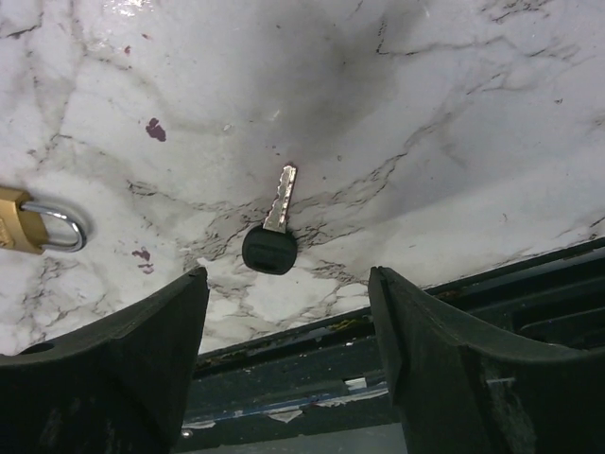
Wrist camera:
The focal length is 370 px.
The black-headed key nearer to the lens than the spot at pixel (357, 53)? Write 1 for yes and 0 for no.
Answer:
0
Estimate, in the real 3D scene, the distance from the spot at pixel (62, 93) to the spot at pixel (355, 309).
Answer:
~17.3 cm
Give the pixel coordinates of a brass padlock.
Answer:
(23, 226)
